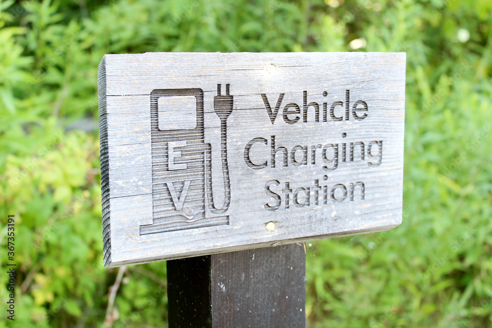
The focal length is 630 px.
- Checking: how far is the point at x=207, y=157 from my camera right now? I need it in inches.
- About 24.8 inches.
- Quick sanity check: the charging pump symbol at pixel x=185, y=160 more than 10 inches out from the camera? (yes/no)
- Yes.
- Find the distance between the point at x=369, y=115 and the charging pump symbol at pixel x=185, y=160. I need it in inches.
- About 8.8 inches.
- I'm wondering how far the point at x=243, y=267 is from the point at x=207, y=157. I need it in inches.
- About 5.6 inches.
